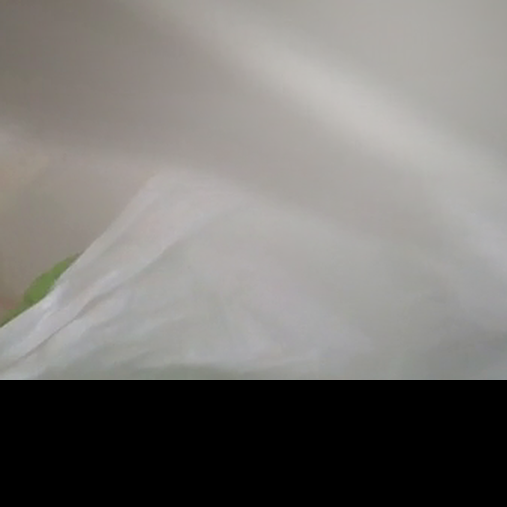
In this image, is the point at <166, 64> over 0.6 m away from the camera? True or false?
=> false
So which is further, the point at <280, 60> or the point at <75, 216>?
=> Farther: the point at <280, 60>
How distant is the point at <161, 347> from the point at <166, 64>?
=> I get 0.128 m.
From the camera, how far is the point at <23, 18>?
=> Maybe 0.220 m.
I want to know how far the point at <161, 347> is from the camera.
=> The camera is 0.198 m from the point at <161, 347>.
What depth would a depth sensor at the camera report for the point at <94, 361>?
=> About 0.183 m.
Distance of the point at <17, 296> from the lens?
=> About 0.177 m.
